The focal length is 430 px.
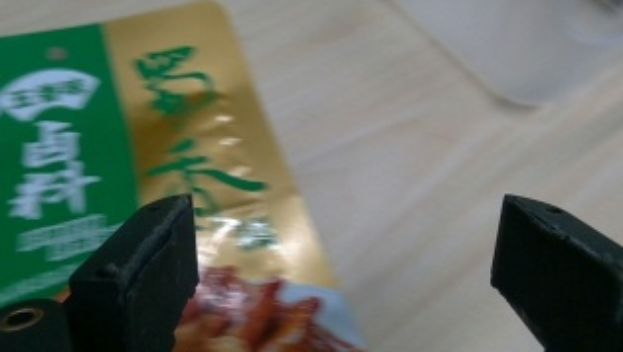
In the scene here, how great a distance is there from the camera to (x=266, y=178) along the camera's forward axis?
0.585ft

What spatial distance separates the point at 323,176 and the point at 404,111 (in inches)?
2.11

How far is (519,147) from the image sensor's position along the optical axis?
0.651 ft

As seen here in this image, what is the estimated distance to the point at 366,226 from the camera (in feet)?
0.570

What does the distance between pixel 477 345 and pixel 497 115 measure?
0.109 metres

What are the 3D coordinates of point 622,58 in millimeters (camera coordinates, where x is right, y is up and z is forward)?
(167, 63, 233)

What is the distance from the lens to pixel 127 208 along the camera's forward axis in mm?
161

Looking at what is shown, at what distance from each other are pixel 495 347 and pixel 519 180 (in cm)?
7.4

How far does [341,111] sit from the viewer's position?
0.203 meters

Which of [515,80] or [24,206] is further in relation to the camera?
[515,80]

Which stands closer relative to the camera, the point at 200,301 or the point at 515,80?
the point at 200,301

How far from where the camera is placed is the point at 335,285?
0.158 meters

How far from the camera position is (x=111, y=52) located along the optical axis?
0.205 meters

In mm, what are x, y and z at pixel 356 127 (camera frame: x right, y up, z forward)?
(21, 22, 199)

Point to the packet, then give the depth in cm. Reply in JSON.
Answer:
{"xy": [38, 173], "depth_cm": 16.9}

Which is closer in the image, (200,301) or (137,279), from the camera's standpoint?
(137,279)

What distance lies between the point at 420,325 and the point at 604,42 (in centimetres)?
12.4

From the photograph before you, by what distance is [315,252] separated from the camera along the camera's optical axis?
6.49 inches
